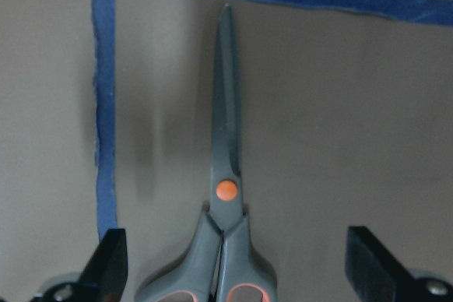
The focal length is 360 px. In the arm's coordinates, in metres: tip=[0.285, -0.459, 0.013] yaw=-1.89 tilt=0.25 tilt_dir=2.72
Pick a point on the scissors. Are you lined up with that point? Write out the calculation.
Scissors: at (222, 238)
Going straight down, the gripper lands at: (231, 232)
Error right in the picture: about -0.005 m
Error up in the picture: about -0.005 m
Picture right, in the arm's axes = (cos(yaw), sin(yaw)) = (cos(-1.89), sin(-1.89)) = (-0.314, -0.949)
Picture up, in the arm's axes = (-sin(yaw), cos(yaw)) = (0.949, -0.314)
Move = error right * picture right + error up * picture up = -0.005 * (-0.314, -0.949) + (-0.005) * (0.949, -0.314) = (-0.003, 0.006) m
Goal = tip + move = (0.285, -0.459) + (-0.003, 0.006) = (0.282, -0.453) m
Distance to move = sqrt((-0.003)^2 + 0.006^2) = 0.007 m
Lined up (within 0.02 m)? 0.007 < 0.02, so yes
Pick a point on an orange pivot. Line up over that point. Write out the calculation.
Orange pivot: at (227, 190)
Going straight down, the gripper lands at: (231, 232)
Error right in the picture: about -0.002 m
Error up in the picture: about 0.025 m
Picture right, in the arm's axes = (cos(yaw), sin(yaw)) = (cos(-1.89), sin(-1.89)) = (-0.314, -0.949)
Picture up, in the arm's axes = (-sin(yaw), cos(yaw)) = (0.949, -0.314)
Move = error right * picture right + error up * picture up = -0.002 * (-0.314, -0.949) + 0.025 * (0.949, -0.314) = (0.024, -0.006) m
Goal = tip + move = (0.285, -0.459) + (0.024, -0.006) = (0.309, -0.465) m
Distance to move = sqrt(0.024^2 + (-0.006)^2) = 0.025 m
Lined up before the move (within 0.02 m)? 0.025 >= 0.02, so no
